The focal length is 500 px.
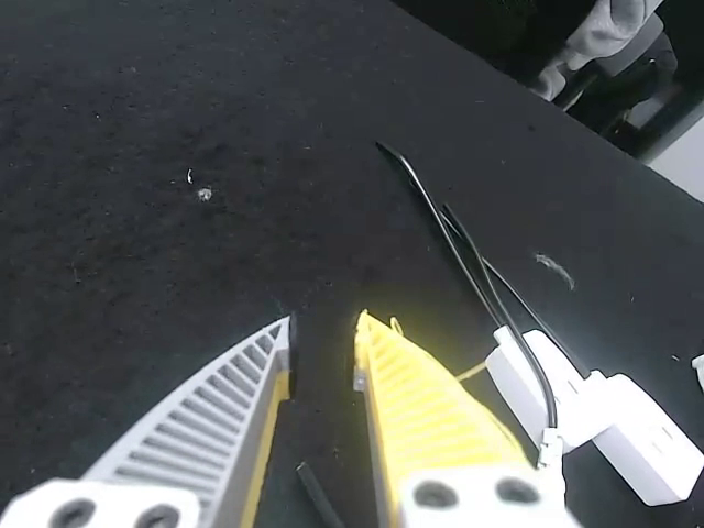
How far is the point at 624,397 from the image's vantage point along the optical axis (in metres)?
0.213

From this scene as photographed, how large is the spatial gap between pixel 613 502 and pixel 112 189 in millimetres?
243

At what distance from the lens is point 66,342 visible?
170 mm

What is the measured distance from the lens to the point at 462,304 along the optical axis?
23.7 centimetres

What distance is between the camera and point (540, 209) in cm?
29.9

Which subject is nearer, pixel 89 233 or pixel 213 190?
pixel 89 233

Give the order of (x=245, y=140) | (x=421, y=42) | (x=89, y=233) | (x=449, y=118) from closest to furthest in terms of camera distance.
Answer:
(x=89, y=233), (x=245, y=140), (x=449, y=118), (x=421, y=42)

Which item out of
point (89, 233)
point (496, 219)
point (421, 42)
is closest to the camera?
point (89, 233)

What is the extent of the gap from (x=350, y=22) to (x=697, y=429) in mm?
312

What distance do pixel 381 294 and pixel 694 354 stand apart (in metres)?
0.185

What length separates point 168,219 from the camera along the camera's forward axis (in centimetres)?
20.9

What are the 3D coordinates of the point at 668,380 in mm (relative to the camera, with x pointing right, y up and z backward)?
(168, -63, -256)

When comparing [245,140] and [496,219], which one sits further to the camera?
[496,219]

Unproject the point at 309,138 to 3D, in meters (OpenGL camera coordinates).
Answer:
(-0.015, 0.063, -0.264)

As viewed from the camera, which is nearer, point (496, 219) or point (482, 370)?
point (482, 370)

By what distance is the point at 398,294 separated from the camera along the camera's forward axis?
0.228 meters

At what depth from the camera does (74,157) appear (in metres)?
0.210

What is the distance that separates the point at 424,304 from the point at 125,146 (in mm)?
151

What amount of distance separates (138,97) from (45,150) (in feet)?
0.173

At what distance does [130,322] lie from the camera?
18.0 centimetres

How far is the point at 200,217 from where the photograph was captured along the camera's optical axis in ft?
0.704

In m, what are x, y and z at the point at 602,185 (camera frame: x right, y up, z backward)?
(0.176, 0.048, -0.336)

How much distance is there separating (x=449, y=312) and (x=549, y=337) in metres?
0.052
